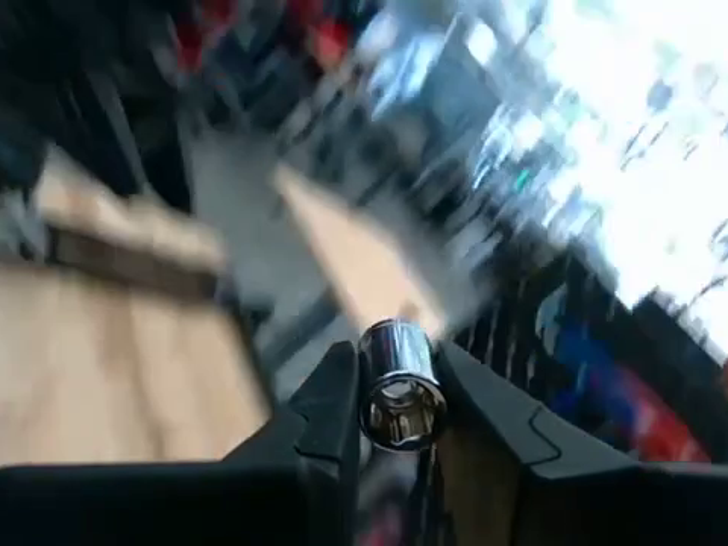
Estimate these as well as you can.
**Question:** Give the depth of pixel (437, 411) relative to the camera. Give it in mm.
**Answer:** 88

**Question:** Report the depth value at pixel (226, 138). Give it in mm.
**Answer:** 3805

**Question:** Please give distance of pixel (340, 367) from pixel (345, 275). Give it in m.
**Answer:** 1.27

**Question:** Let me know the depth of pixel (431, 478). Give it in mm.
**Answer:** 409

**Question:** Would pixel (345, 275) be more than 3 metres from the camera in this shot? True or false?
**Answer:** false

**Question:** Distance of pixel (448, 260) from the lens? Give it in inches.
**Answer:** 161

